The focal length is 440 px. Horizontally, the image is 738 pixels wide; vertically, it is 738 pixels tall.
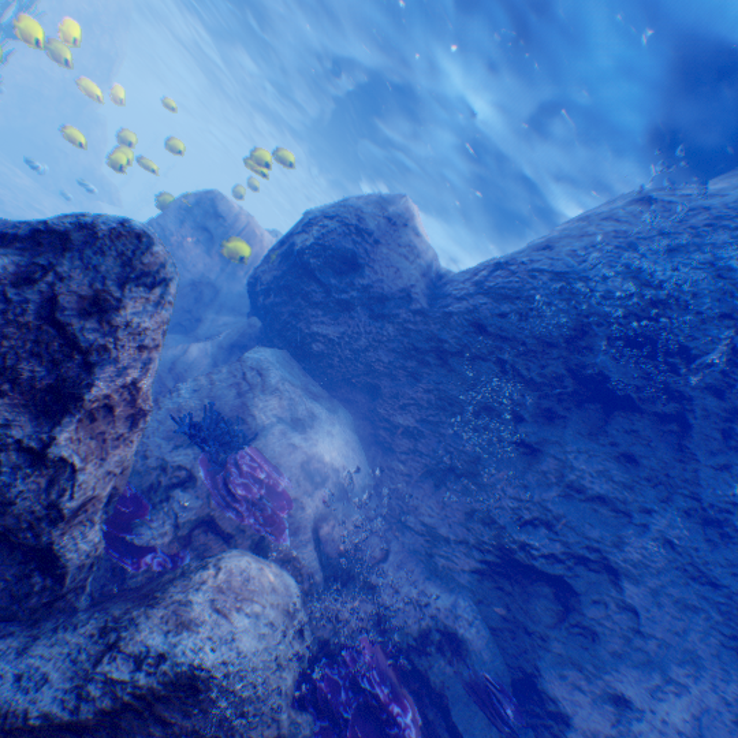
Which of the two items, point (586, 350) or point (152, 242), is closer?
point (152, 242)

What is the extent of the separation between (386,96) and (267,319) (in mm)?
10428

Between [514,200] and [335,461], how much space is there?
11153 millimetres

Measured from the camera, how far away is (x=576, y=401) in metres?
6.66

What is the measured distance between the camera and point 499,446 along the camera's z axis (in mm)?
6696

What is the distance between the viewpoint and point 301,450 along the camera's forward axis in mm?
6804

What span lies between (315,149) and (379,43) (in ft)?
43.1

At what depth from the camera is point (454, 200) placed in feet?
56.9

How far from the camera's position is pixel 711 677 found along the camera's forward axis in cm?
549

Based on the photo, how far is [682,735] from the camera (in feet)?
16.6

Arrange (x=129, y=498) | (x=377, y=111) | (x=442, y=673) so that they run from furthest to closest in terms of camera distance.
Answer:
(x=377, y=111) > (x=442, y=673) > (x=129, y=498)

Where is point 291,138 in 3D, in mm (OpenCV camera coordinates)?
(-4765, -14004, 26975)

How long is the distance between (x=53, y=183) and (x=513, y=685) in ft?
114

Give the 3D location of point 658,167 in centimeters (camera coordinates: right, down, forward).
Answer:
(591, -412, 936)

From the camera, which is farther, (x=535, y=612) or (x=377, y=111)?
(x=377, y=111)

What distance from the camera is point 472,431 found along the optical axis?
6.90m

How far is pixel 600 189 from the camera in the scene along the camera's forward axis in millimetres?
11050

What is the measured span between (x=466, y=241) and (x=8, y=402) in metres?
18.8

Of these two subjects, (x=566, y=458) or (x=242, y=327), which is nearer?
(x=566, y=458)

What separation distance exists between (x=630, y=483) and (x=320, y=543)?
440cm

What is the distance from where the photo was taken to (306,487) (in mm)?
6453

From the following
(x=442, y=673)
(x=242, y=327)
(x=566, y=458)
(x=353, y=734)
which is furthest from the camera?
(x=242, y=327)

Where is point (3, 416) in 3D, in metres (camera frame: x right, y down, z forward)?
(-2.63, 0.34, 3.03)
